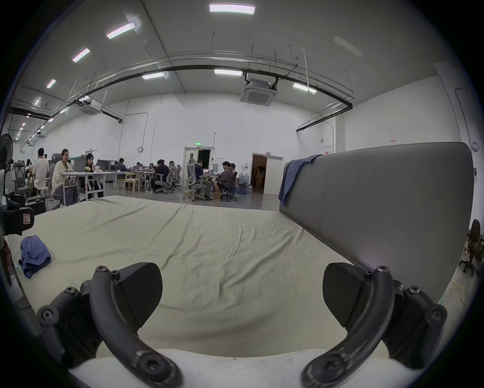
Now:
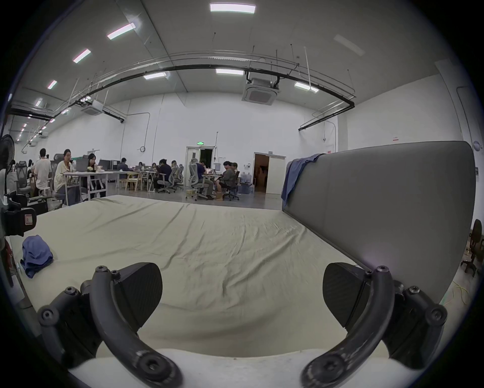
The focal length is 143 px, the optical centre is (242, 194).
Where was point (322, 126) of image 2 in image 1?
[320, 127]
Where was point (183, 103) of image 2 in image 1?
[181, 104]
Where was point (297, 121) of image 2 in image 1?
[295, 122]
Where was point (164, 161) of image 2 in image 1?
[162, 161]
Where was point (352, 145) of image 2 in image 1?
[349, 146]
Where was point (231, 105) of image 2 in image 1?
[229, 105]
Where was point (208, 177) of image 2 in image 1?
[206, 178]
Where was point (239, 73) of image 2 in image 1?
[238, 74]
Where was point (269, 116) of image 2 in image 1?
[267, 117]
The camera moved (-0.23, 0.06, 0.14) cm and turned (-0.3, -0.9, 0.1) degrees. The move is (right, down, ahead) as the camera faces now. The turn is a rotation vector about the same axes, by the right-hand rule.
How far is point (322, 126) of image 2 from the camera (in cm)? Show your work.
Same point in image 1: (320, 127)
Lens distortion: too large to triangulate
Depth by eye ≈ 726.0 cm
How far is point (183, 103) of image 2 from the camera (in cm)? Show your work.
Same point in image 1: (181, 104)
Lens distortion: too large to triangulate
Depth by eye ≈ 628.3 cm
